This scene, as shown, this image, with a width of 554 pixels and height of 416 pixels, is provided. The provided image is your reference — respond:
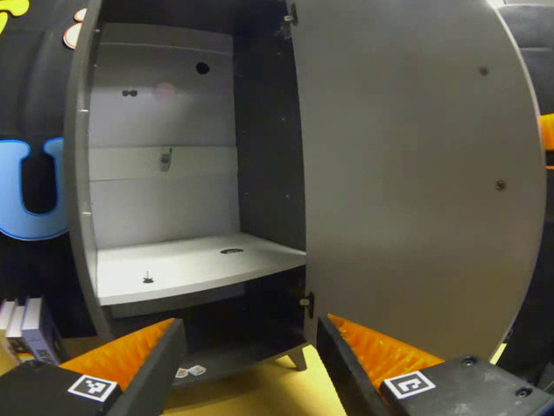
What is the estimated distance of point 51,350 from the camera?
29.3cm

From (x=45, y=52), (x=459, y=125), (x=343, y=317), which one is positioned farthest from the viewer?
(x=45, y=52)

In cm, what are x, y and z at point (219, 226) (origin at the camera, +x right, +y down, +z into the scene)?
(-14.0, 5.2, 67.1)

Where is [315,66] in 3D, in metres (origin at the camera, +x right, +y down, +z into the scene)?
(0.068, -0.258, 0.397)

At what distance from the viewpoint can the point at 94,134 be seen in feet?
1.62

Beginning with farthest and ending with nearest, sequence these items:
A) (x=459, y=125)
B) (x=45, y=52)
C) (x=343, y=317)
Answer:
(x=45, y=52), (x=343, y=317), (x=459, y=125)

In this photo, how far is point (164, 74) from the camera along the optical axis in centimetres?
55.4

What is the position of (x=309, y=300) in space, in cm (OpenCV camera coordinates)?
(6.0, 18.8, 47.4)

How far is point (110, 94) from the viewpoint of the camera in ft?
1.63

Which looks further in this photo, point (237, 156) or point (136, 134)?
point (237, 156)

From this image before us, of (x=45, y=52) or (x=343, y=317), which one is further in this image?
(x=45, y=52)

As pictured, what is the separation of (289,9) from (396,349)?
23.22 inches

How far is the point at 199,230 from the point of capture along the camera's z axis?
0.64m

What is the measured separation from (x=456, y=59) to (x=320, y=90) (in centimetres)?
22.5

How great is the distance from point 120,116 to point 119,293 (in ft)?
1.45

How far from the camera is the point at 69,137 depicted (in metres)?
0.24

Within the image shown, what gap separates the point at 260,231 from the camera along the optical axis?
0.62m

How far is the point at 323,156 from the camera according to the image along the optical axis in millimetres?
421

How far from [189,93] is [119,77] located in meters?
0.18

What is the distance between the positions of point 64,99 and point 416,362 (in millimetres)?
868

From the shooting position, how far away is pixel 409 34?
255 mm

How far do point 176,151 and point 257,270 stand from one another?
361 mm
